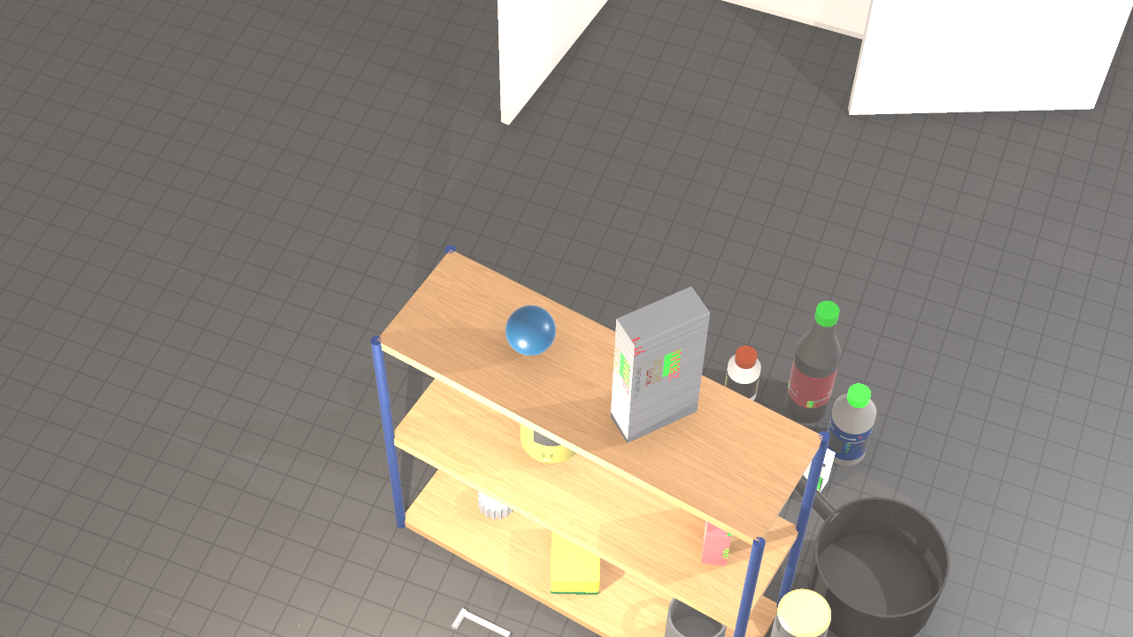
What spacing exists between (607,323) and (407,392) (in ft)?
1.01

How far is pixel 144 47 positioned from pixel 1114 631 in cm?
172.3

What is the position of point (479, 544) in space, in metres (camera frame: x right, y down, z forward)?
(-0.115, 0.298, 2.332)

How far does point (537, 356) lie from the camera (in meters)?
2.00

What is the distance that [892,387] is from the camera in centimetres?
249.7

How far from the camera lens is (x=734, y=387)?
8.026 ft

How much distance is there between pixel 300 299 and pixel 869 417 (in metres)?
0.84

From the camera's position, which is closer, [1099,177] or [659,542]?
[659,542]

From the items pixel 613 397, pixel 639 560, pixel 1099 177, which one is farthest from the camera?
pixel 1099 177

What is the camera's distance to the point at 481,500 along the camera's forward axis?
2.35 m

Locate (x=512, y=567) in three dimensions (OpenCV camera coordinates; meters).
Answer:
(-0.071, 0.326, 2.313)

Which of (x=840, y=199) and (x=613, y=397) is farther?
(x=840, y=199)

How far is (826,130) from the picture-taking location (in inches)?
109.09

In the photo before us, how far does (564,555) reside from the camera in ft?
7.47

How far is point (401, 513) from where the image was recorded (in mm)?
2327

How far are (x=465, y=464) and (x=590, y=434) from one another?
10.69 inches

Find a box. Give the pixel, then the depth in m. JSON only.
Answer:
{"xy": [658, 364], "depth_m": 1.830}

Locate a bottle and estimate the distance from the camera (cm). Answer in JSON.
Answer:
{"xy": [814, 367], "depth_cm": 234.8}

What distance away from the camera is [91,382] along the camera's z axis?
248.7cm
